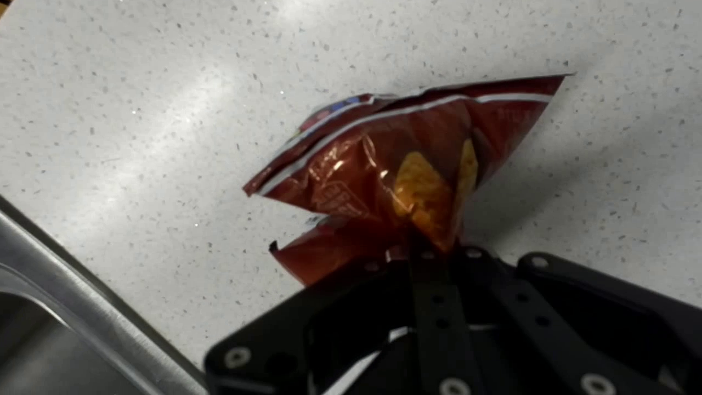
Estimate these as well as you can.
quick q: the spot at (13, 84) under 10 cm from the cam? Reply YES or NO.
NO
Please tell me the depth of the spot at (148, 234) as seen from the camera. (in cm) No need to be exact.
25 cm
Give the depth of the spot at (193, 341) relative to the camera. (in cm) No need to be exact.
27 cm
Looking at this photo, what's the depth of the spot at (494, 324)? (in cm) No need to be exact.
10 cm
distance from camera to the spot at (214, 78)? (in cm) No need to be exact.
22 cm
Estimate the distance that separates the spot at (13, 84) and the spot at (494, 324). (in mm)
277 mm
